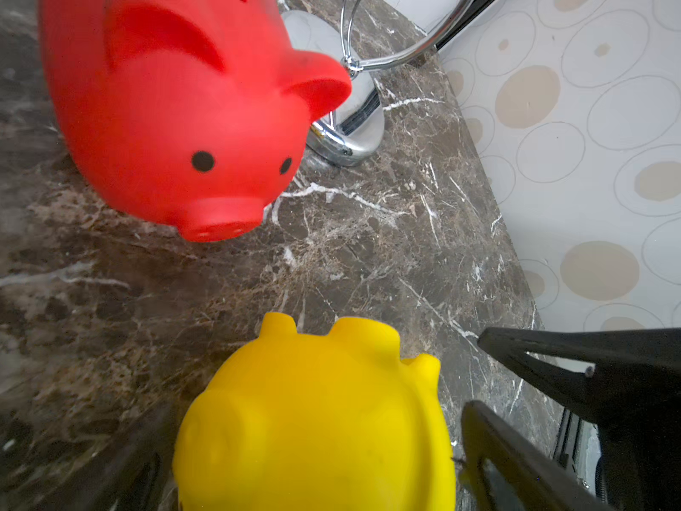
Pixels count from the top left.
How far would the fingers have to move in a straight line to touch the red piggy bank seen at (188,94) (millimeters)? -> 104 mm, roughly.
